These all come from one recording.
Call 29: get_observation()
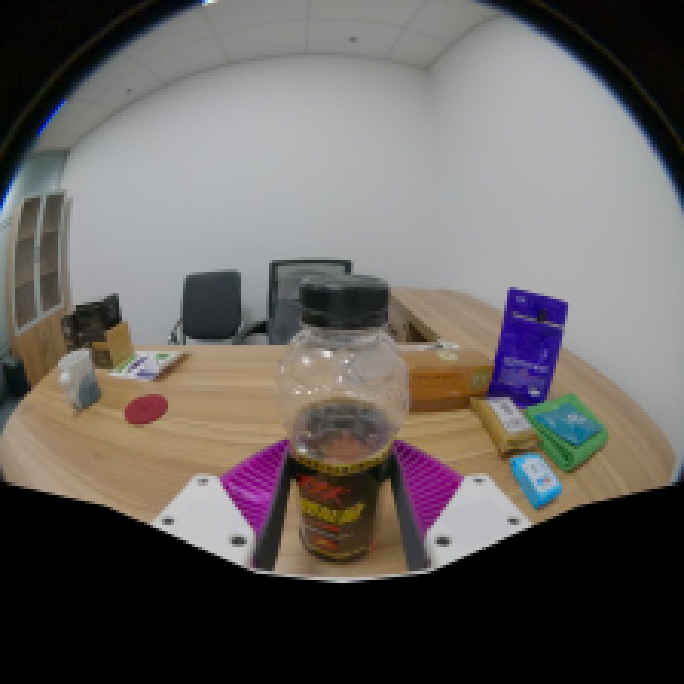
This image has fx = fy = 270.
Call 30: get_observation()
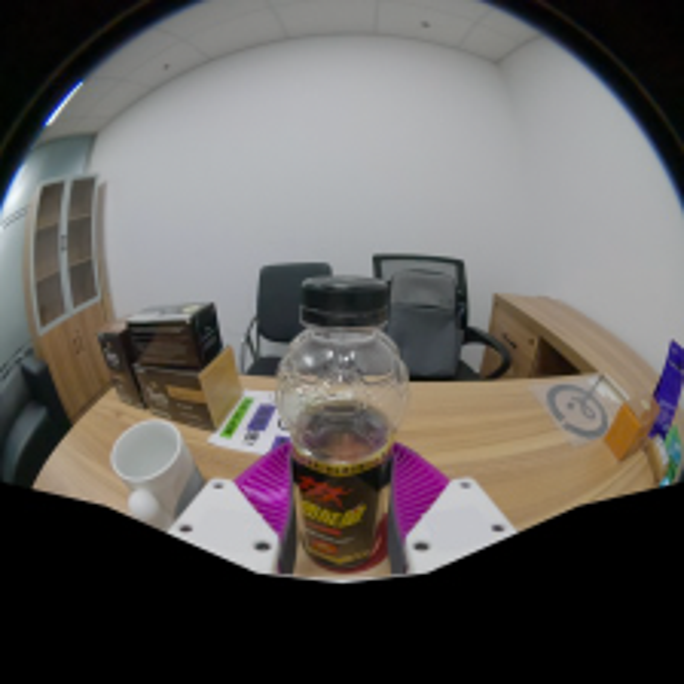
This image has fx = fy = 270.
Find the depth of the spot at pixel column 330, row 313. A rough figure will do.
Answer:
4 inches from the camera.
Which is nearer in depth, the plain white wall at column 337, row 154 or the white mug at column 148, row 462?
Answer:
The white mug, I think.
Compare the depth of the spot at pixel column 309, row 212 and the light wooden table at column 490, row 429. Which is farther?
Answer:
The spot at pixel column 309, row 212 is farther.
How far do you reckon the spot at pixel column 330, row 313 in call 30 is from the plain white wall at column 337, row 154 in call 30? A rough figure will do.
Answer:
Roughly 60 inches.
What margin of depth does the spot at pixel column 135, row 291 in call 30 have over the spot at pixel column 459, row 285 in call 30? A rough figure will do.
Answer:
21 inches more distance.
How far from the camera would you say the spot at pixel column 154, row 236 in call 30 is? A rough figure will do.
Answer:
I'd say 57 inches.
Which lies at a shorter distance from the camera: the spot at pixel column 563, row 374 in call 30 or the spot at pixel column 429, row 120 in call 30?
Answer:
The spot at pixel column 563, row 374 in call 30 is the nearer one.
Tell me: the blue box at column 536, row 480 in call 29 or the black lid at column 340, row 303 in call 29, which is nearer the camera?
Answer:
The black lid is closer to the camera.
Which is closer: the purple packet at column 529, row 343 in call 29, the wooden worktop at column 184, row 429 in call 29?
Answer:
The wooden worktop is closest.
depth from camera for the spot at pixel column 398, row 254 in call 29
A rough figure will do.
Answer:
66 inches, roughly.
